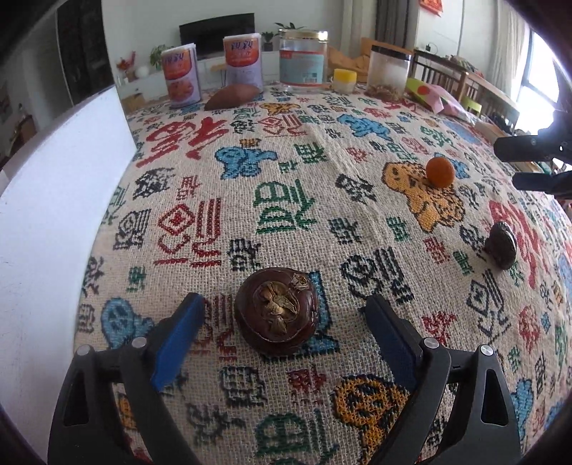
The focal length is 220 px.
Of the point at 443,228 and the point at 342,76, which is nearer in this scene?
the point at 443,228

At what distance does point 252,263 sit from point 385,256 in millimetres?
85

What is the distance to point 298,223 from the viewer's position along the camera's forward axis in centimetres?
15.1

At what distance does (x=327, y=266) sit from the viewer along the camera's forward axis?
0.130 meters

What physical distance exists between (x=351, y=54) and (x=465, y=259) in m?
2.745

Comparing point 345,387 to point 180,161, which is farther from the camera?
point 180,161

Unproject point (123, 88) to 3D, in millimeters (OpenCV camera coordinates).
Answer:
(-1920, -1783, 1662)

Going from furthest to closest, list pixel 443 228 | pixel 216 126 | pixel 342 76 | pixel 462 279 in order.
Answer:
1. pixel 342 76
2. pixel 216 126
3. pixel 443 228
4. pixel 462 279

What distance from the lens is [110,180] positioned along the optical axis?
0.171m

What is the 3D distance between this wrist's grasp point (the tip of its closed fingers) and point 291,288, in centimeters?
3.3

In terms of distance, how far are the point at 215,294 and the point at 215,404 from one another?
6.2 centimetres

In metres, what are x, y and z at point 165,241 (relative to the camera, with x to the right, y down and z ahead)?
(-0.084, 0.004, 0.141)

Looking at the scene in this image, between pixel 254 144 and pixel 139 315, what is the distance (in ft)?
0.621

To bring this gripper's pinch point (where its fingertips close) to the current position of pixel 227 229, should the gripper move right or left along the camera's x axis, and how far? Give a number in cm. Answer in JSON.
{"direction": "left", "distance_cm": 3.8}

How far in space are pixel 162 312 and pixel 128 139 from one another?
22.2 cm

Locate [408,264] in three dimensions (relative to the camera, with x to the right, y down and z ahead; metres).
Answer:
(0.083, 0.018, 0.129)

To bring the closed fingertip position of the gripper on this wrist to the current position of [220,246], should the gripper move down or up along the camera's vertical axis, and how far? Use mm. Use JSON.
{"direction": "up", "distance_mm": 29}

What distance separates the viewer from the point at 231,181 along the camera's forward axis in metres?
0.179

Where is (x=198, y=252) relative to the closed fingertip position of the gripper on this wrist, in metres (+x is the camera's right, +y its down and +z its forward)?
(-0.055, -0.025, 0.006)

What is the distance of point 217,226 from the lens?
0.150 meters

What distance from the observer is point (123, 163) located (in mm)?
195

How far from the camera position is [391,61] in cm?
28.3

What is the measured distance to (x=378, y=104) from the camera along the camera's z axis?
12.87 inches

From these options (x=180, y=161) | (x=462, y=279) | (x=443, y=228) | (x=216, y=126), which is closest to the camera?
(x=462, y=279)

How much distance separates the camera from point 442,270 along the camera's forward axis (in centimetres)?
12.5

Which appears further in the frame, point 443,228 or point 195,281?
point 443,228

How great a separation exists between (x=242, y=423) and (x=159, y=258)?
0.371 feet
